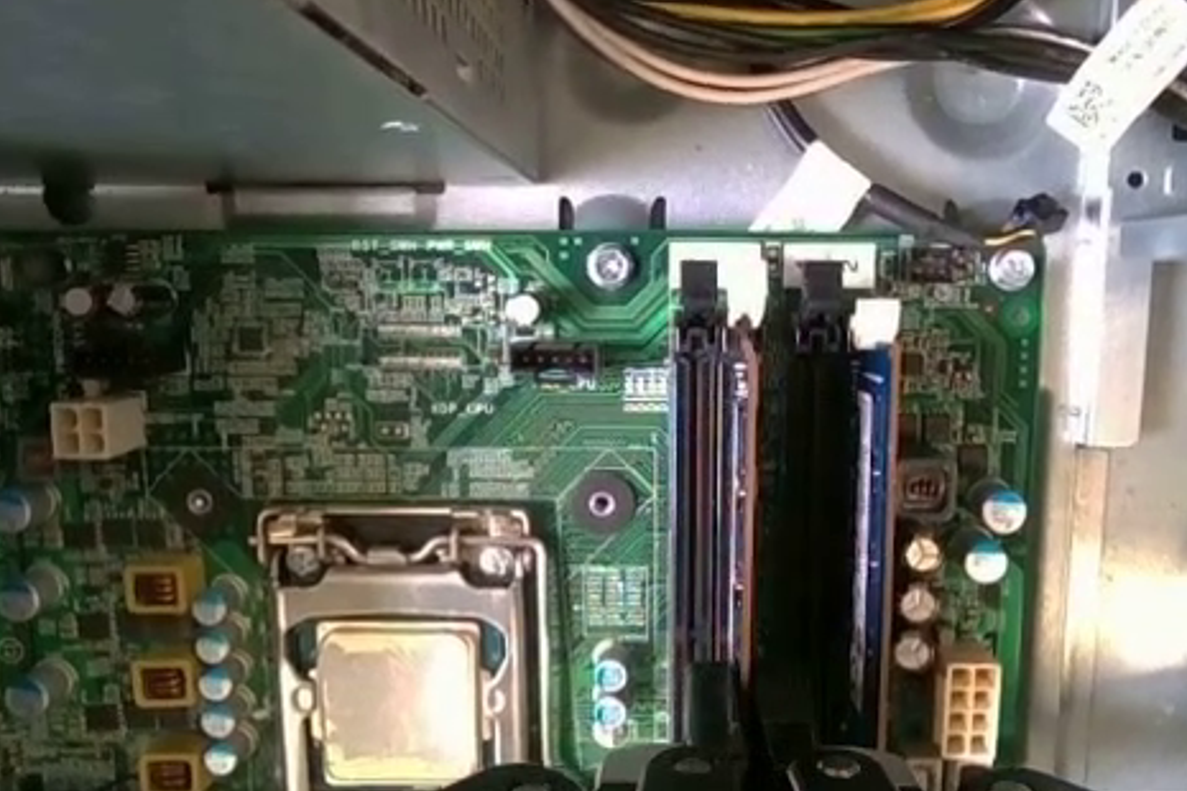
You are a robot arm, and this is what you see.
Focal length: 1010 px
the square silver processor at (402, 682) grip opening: 3 centimeters
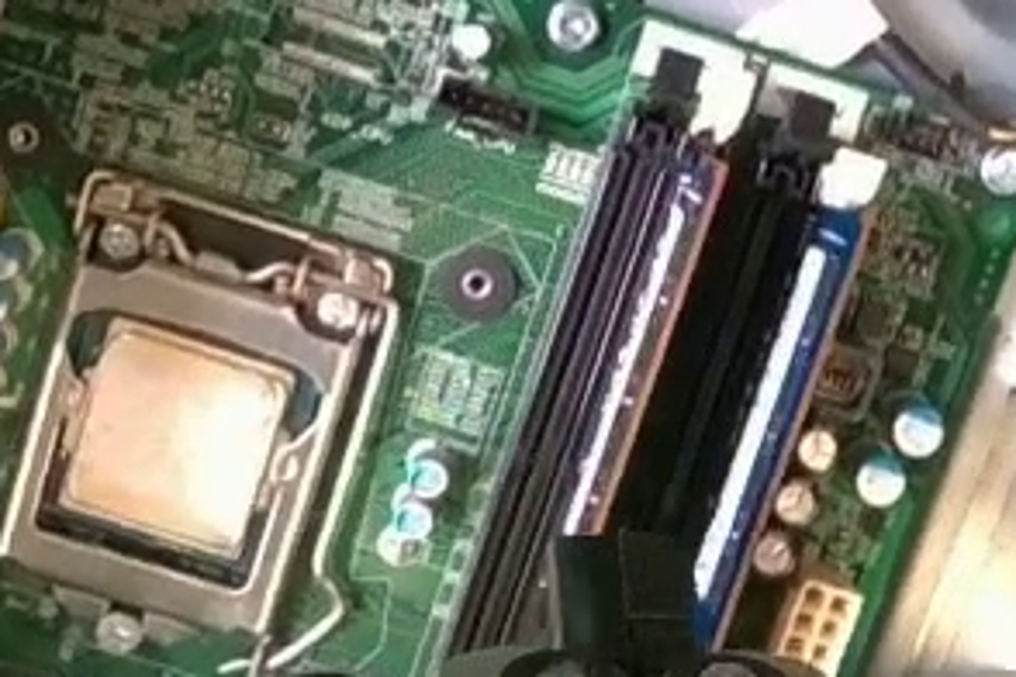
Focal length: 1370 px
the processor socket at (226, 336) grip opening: 5 centimeters
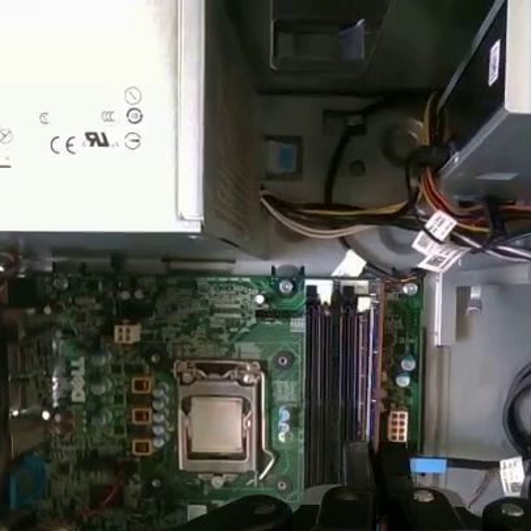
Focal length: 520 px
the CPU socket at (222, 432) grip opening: 5 centimeters
